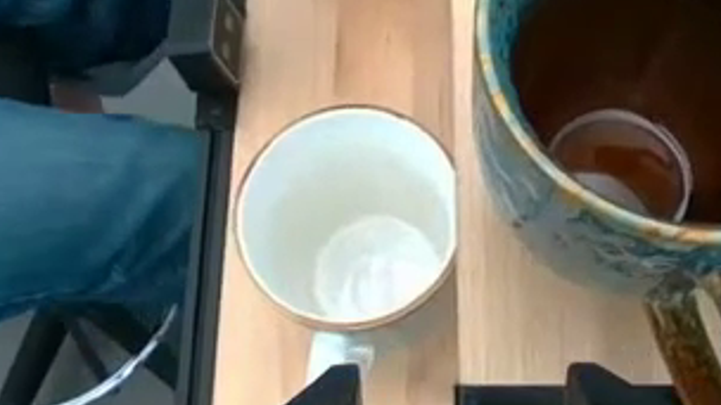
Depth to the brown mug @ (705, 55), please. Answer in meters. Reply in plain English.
In camera coordinates, the brown mug @ (705, 55) has a depth of 0.225m.

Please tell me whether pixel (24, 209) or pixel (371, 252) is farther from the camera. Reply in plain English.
Ranking pixel (24, 209) and pixel (371, 252) by depth, the farther comes out as pixel (24, 209).

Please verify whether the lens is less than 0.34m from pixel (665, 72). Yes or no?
Yes

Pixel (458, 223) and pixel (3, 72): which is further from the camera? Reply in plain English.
Of pixel (458, 223) and pixel (3, 72), the one with the larger depth is pixel (3, 72).

